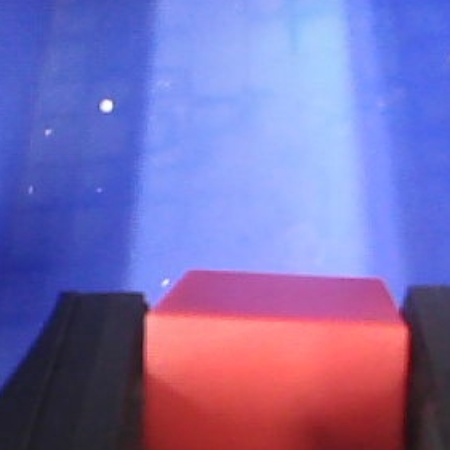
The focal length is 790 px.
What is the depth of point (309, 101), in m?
0.442
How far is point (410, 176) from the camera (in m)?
0.405
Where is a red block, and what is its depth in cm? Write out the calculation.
Location: (276, 372)
Edges: (144, 404), (402, 410)
Span in the image = √((402 − 144)² + (410 − 404)²) = 258 px
Physical span ≈ 2.8 cm
Depth = focal length × physical span ÷ span in the image = 790 × 2.8 ÷ 258 = 8.6 cm
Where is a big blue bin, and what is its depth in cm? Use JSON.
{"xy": [116, 31], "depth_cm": 49.1}
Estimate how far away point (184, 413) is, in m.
0.086
